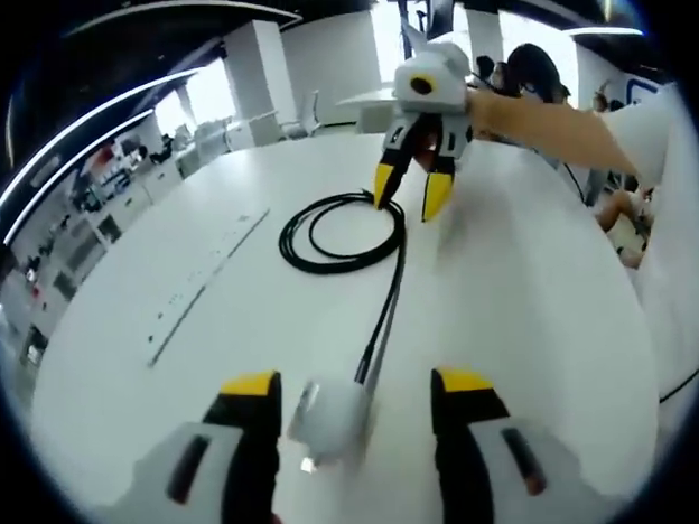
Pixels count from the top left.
Does the spot at (520, 317) fall at a range of less than 8.5 cm from the camera? Reply YES or NO.
Answer:
NO.
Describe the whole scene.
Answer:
A wide-angle view shows a white tabletop in a bright office, with a black cable lying on it and a white block at one end. The jaws of a gripper frame the bottom of the view, and another gripper with yellow tips reaches in near the cable. Desks, windows and a few people are visible in the background.
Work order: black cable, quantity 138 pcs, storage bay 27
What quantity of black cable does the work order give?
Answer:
138 pcs
Of the white charger adapter @ (329, 417) and the white table @ (525, 298), which lies nearer to the camera?
Answer:
The white charger adapter.
Camera-to-black coil @ (341, 231) range?
Answer:
Approx. 29.4 cm.
How long would a straight line from the white table @ (525, 298) to the black coil @ (341, 231) be?
Answer:
Approx. 22.6 cm.
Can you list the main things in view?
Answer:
A white table, a coiled black cable with a white block at its end, yellow-tipped grippers, and an office with people in the background.
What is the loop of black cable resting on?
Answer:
The white table
